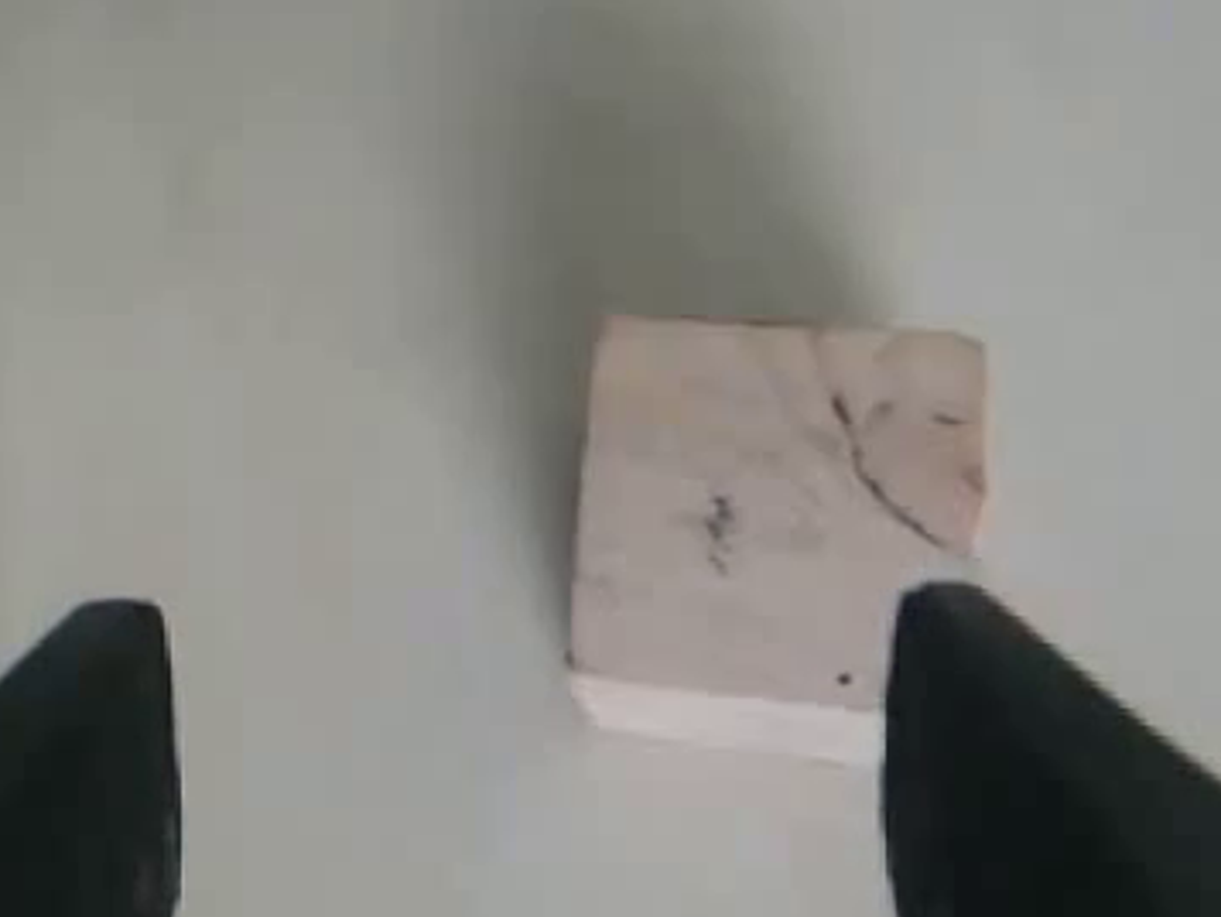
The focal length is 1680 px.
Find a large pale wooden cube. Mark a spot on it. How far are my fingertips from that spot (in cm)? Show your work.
Where the fingertips would meet: at (533, 726), depth ≈ 12.0 cm
Large pale wooden cube: at (784, 477), depth ≈ 17.4 cm
Forward = object depth − fingertip depth = 17.4 − 12.0 = 5.4 cm
Right of the fingertips ≈ 2.7 cm
Down from the fingertips ≈ -1.1 cm
Distance = √(forward² + right² + down²) = √(5.4² + 2.7² + (-1.1)²) = 6.1 cm
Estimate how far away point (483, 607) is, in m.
0.211
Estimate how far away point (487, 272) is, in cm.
23.0
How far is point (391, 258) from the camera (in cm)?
23.2
